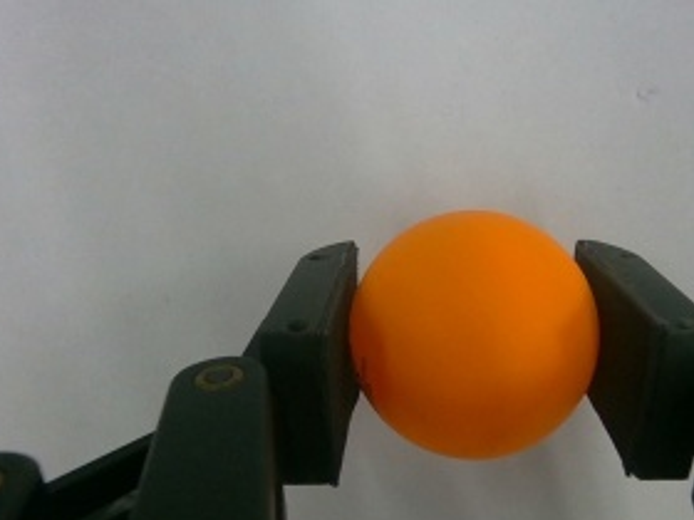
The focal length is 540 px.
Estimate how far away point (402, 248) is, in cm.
8.5
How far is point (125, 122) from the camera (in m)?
0.118
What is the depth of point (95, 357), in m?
0.119
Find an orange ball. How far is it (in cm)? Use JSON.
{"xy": [474, 328], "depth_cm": 7.7}
